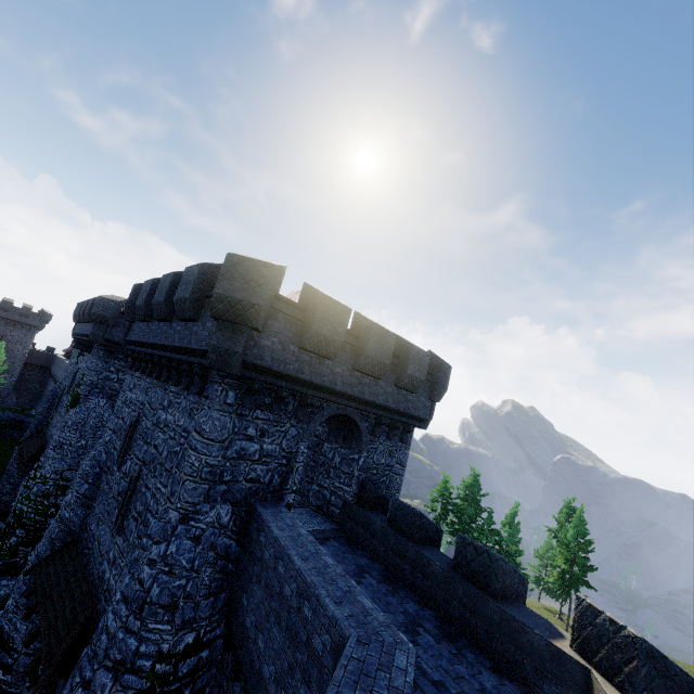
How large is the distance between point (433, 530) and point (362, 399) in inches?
188

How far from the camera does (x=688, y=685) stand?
556 cm

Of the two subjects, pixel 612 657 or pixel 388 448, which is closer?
pixel 612 657

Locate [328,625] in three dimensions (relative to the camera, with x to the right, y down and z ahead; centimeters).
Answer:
(-32, 466, 582)

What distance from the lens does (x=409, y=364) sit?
1389 centimetres

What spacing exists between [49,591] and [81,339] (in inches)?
826

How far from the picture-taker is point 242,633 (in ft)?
27.3

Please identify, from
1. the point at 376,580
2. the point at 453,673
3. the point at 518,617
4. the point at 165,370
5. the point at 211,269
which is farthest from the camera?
the point at 165,370

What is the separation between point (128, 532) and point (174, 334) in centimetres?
633

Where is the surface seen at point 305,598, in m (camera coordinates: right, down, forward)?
(-0.80, 4.78, 6.61)

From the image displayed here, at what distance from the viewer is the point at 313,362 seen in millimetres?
11172

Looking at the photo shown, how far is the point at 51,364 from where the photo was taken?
62.0 m

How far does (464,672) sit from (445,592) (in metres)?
2.04

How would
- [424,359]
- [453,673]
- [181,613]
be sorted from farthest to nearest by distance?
[424,359], [181,613], [453,673]

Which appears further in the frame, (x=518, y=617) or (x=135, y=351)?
(x=135, y=351)

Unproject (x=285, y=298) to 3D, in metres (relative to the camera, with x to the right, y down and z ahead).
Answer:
(-1.82, -1.44, 10.34)

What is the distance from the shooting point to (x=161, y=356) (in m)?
12.5

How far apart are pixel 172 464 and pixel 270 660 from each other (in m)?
5.48

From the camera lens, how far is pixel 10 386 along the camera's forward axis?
57.9m

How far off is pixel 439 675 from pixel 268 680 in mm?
3312

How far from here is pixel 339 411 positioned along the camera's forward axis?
12.6 m

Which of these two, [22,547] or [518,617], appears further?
[22,547]

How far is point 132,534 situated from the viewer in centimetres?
1041
